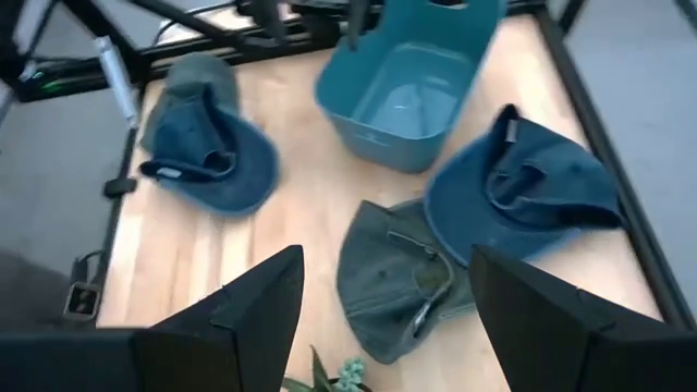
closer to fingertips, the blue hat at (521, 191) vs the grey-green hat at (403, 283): the grey-green hat
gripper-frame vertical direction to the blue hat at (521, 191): down
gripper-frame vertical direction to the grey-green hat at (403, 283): down
